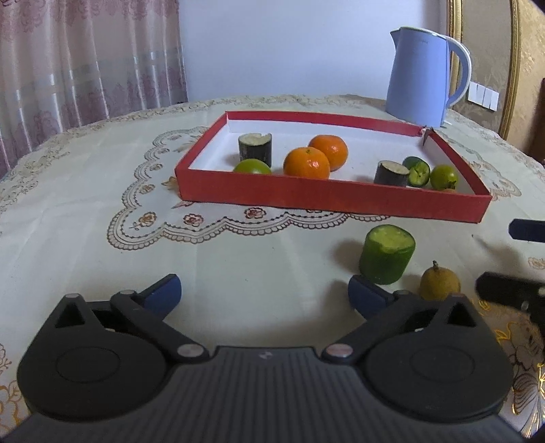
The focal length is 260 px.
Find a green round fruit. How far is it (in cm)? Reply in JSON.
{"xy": [250, 165], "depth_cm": 21.6}
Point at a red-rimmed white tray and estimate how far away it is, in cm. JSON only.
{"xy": [205, 177], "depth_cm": 20.8}
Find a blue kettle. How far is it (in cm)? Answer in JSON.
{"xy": [419, 99], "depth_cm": 44.3}
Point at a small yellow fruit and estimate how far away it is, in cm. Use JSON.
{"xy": [438, 282], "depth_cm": 12.9}
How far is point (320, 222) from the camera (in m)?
0.207
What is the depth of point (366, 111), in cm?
50.8
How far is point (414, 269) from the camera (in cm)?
16.3
